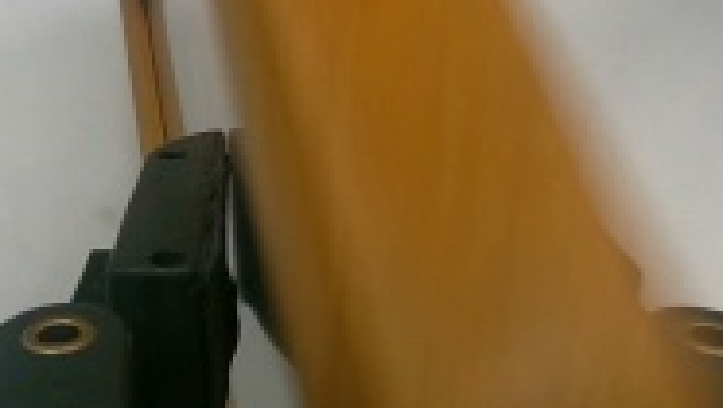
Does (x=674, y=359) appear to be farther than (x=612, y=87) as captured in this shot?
No

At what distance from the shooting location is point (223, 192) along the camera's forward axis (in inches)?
3.97

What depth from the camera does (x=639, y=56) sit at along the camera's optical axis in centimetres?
24.9

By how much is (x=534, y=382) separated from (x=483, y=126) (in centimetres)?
2.5

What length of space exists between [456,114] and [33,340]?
0.150ft

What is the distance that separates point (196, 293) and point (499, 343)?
3.0cm

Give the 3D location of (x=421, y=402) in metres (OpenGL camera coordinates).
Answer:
(0.005, -0.016, -0.068)

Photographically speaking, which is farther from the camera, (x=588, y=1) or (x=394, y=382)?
(x=588, y=1)

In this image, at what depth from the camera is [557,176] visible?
8.0cm

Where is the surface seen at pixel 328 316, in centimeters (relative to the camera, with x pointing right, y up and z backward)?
(-0.3, -1.0, -7.3)

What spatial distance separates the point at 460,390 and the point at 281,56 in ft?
0.123

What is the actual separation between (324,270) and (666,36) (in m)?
0.208

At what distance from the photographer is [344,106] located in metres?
0.081

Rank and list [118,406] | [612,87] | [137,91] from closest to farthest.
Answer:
[118,406], [137,91], [612,87]

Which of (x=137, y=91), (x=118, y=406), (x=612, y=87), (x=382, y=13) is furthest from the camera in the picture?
(x=612, y=87)

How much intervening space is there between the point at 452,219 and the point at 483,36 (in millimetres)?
22

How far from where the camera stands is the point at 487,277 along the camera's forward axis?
74 millimetres

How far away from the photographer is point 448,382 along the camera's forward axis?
0.225ft

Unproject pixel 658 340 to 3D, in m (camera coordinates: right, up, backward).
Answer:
(0.025, -0.012, -0.074)

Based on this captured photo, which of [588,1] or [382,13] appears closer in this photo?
[382,13]

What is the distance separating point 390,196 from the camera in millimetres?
77

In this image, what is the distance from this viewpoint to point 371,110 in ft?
0.268

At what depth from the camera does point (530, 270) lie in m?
0.075
